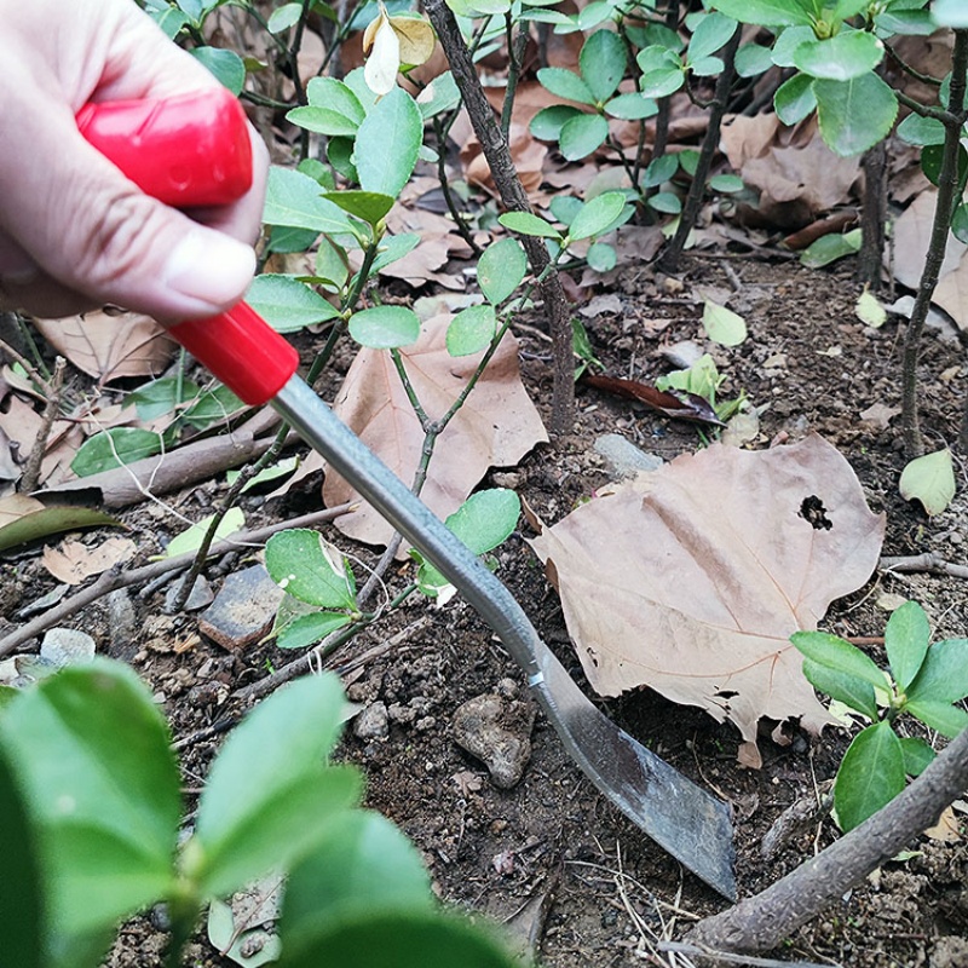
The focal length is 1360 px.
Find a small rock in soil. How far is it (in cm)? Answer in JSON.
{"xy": [496, 736], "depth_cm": 44.8}
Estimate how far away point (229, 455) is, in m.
0.561
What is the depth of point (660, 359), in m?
0.597
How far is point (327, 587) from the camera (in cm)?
42.4
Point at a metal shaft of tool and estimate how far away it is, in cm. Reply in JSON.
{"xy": [545, 674], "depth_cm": 41.6}
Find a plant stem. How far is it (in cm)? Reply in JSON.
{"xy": [703, 160], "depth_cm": 60.4}
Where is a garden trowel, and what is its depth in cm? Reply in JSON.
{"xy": [265, 374], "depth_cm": 34.7}
